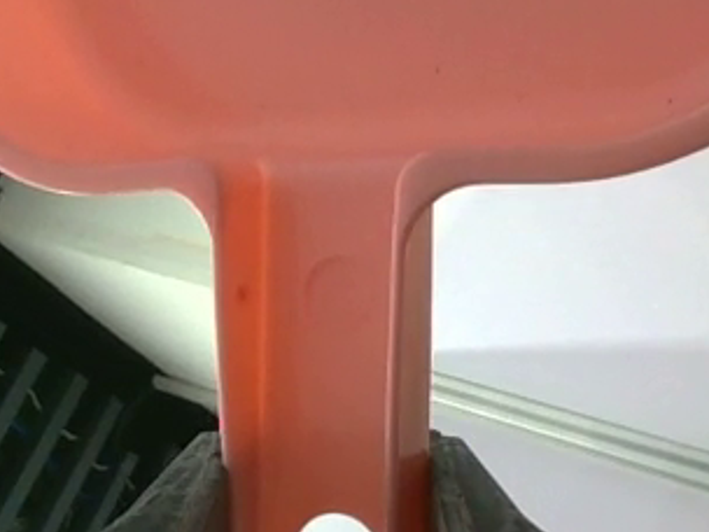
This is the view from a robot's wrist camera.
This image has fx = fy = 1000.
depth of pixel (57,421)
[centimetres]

272

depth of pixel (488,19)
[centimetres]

13

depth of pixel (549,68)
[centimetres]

13

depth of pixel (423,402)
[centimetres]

12

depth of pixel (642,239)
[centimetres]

70

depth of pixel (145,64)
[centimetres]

15

